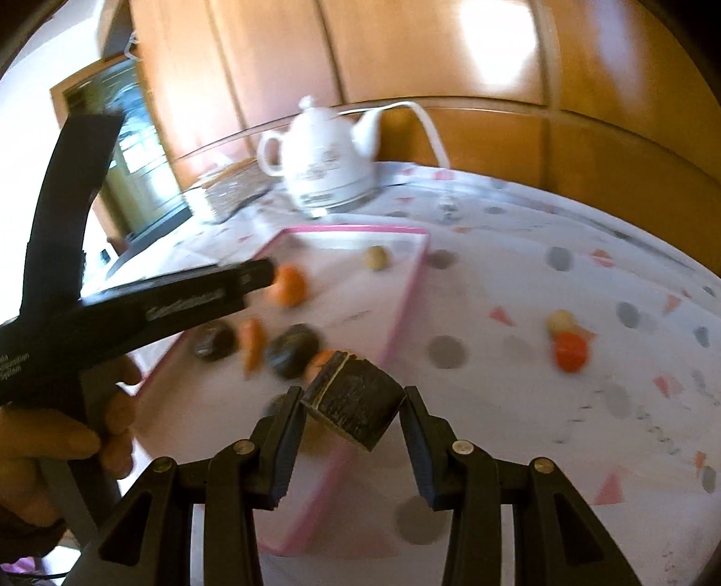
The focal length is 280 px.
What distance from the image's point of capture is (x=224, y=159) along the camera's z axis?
552 mm

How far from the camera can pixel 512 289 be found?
0.24 meters

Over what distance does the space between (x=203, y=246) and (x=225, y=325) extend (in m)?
0.32

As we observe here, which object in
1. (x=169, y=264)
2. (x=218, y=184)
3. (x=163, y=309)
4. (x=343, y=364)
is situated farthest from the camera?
(x=218, y=184)

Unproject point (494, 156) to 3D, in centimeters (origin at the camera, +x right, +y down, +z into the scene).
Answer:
(21.4, -22.1, 37.9)

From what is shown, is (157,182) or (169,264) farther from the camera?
(157,182)

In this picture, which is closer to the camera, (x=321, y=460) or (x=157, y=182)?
(x=321, y=460)

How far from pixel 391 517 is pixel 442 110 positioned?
20.13 inches

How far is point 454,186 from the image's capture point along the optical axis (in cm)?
41.3

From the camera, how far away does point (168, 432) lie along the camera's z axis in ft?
0.58

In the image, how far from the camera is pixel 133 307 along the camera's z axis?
69 mm

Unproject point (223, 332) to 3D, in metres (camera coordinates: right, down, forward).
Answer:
(-0.122, 0.034, 0.230)

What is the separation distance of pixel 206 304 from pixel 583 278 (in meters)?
0.33

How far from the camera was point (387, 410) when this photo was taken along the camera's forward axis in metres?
0.10

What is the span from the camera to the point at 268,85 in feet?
1.74

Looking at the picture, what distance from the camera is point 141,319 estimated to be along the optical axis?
0.07m

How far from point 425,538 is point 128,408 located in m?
0.17

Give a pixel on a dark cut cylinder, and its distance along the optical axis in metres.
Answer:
[354,406], 0.094 metres
